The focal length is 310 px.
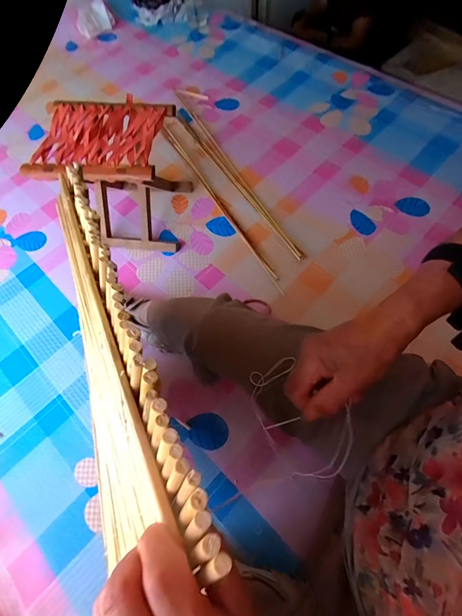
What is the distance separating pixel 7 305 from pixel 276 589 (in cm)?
81.5

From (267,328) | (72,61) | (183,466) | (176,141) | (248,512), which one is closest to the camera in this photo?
(183,466)

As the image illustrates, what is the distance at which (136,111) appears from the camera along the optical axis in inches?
27.30

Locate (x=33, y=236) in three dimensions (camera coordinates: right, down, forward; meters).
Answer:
(-0.547, -0.199, 0.868)

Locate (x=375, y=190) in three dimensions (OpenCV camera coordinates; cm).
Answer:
(40.9, -33.3, 88.8)

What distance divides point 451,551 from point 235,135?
1.132 m

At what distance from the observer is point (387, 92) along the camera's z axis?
0.939 meters

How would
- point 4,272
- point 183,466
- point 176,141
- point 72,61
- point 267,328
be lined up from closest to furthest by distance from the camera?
point 183,466 < point 267,328 < point 4,272 < point 176,141 < point 72,61

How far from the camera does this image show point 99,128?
2.181 feet

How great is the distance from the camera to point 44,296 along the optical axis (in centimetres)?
78.9

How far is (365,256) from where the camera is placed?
797 mm

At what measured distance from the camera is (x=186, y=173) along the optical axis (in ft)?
3.103

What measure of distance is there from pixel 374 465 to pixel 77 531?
1.873 feet

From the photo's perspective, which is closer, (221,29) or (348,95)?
(348,95)

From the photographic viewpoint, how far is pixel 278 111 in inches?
38.17

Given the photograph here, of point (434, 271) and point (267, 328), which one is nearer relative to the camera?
point (434, 271)

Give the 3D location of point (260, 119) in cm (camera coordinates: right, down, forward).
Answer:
(9.4, -59.4, 98.8)

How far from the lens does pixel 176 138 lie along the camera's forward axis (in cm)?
99.2

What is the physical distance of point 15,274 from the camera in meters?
0.821

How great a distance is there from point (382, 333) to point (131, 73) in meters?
1.387

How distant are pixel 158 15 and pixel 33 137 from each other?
0.779 m

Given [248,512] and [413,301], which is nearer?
[413,301]

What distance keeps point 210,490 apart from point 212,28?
1603 mm
